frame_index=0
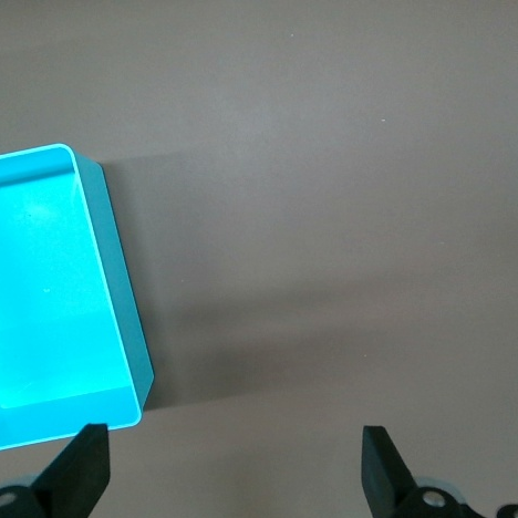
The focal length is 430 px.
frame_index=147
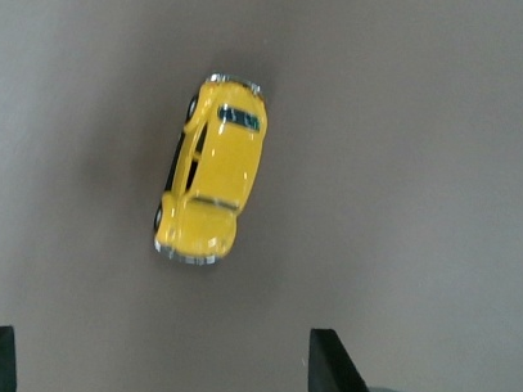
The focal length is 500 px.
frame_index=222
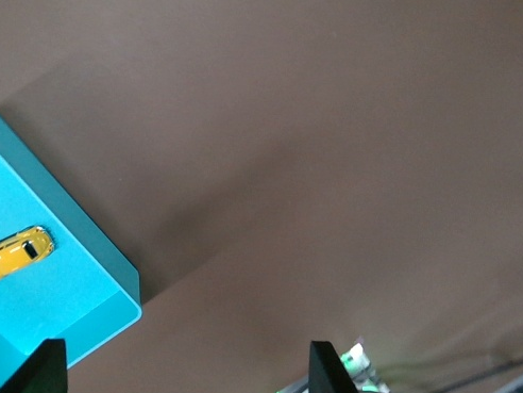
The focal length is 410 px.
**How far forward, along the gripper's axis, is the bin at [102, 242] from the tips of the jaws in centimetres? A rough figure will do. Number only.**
38

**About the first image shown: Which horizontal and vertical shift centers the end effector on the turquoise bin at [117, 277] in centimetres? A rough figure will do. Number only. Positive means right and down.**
-16, -2

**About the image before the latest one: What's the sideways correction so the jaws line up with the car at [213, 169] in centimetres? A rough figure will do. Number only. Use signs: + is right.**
2

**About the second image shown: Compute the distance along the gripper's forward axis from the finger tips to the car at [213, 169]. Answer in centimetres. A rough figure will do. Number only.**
11

